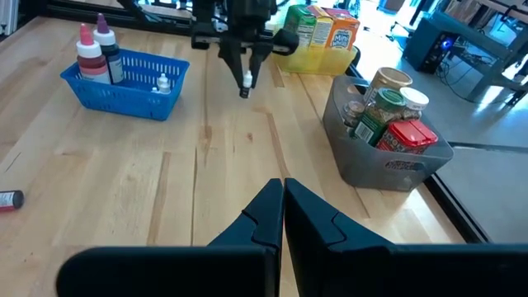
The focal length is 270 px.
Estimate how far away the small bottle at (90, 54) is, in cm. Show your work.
Real span ≈ 3.1 cm
Opposite edges: (77, 58), (101, 52)
Apparent span = √((101 - 77)² + (58 - 52)²) = 25 px
Depth = focal length × real span / apparent span = 270 × 3.1 / 25 = 33.5 cm
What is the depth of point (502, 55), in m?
2.670
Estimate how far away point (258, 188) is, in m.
0.360
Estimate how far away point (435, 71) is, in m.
3.243
